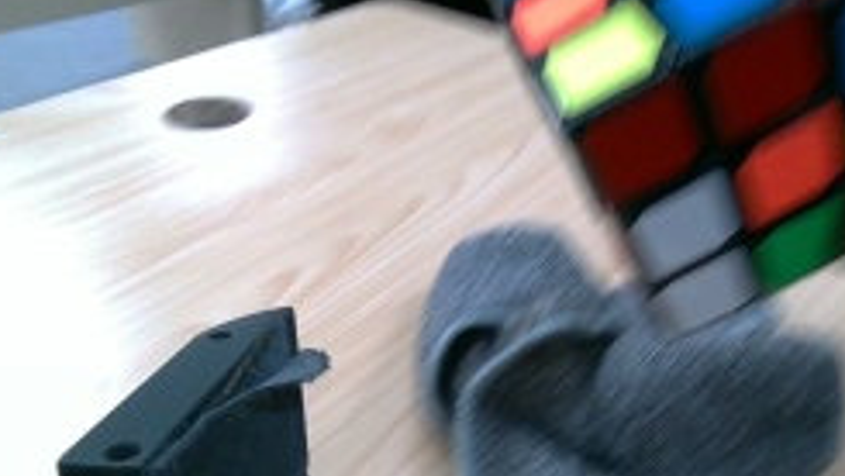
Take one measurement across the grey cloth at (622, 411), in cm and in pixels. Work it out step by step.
True size ≈ 12.1 cm
Endpoints: (447, 435), (843, 381)
Size in the image = √((843 − 447)² + (435 − 381)²) = 400 px
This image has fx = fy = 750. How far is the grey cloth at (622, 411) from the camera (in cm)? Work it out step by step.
Distance from the camera = focal length × true size ÷ size in the image = 750 × 12.1 ÷ 400 = 22.7 cm
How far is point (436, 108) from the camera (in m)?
0.475
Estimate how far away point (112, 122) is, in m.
0.426
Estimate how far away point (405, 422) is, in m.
0.264
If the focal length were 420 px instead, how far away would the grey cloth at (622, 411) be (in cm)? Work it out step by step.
Distance from the camera = focal length × true size ÷ size in the image = 420 × 12.1 ÷ 400 = 12.7 cm
